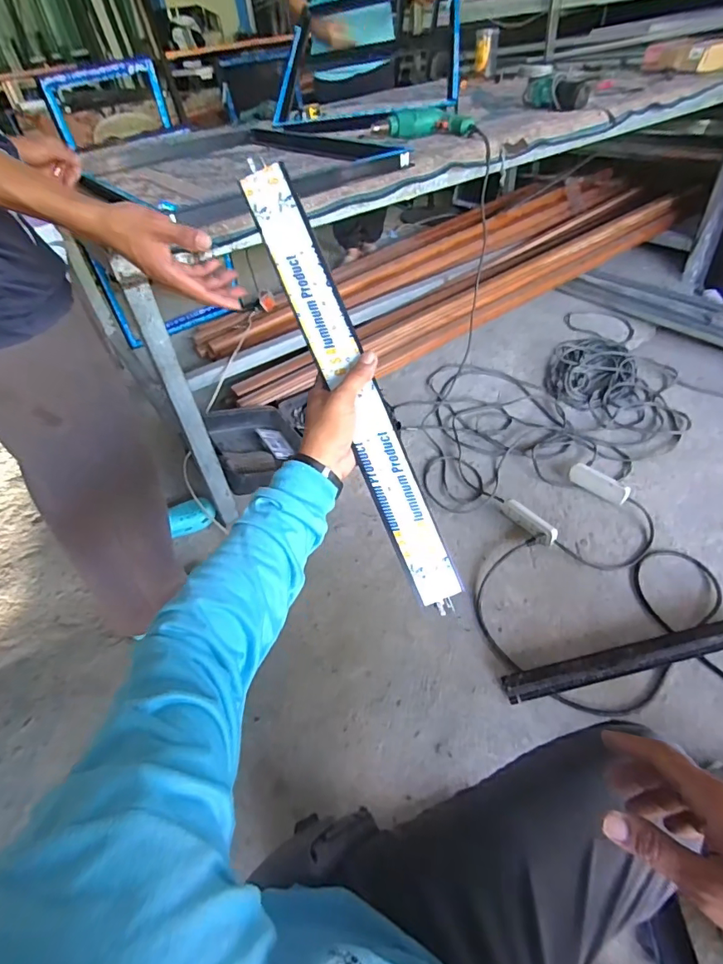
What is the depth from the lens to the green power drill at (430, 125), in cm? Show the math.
Edges: (371, 129), (475, 123)
True span across the line of sight ≈ 28.9 cm
Apparent span = √((475 - 371)² + (129 - 123)²) = 104 px
Focal length ≈ 480 px
Distance from the camera = focal length · true span / apparent span = 480 · 28.9 / 104 = 133.4 cm
